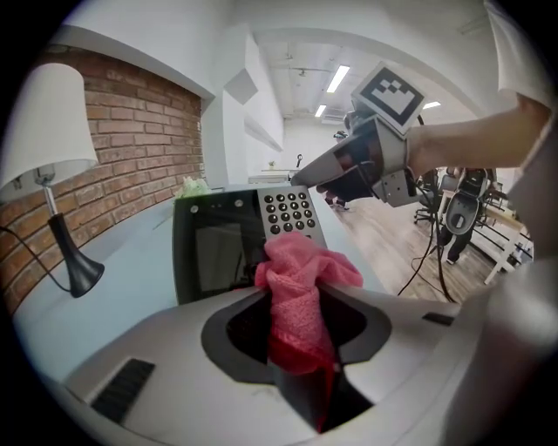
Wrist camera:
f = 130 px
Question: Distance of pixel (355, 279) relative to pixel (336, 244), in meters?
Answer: 0.122 meters

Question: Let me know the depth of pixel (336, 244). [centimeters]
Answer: 22.9 centimeters

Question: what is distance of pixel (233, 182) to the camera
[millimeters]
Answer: 978 millimeters

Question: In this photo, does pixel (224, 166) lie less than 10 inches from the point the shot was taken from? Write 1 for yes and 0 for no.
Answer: 0

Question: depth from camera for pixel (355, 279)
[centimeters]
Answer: 11.0 centimeters

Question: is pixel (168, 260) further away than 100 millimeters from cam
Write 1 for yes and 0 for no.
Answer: 1

